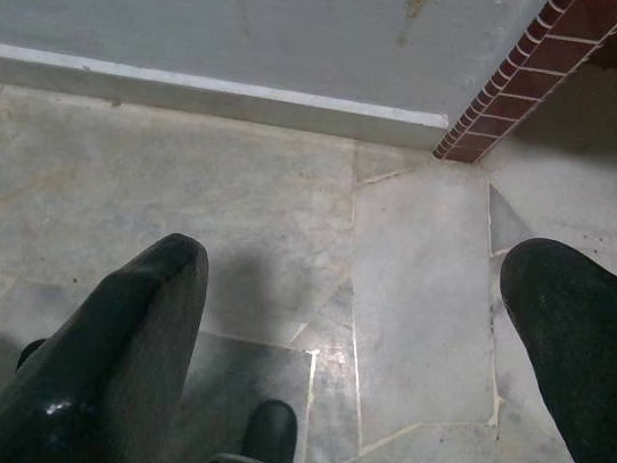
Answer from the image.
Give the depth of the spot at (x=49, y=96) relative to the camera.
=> 73.2 cm.
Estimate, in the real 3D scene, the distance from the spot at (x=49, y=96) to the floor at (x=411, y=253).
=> 61.2 cm.
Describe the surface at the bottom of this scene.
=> It is a floor of pale grey, stone-like slabs with light-coloured joints between them.
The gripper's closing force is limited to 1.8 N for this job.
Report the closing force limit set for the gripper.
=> 1.8 N
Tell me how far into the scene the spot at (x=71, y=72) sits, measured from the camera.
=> 66.3 cm.
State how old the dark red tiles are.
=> Can't tell from the photo.
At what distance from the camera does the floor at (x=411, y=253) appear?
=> 68.3 cm.
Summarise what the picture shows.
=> Two dark gripper fingers are held over a grey slab floor, beside a grey wall with a raised base and a strip of dark red tiles at its edge.
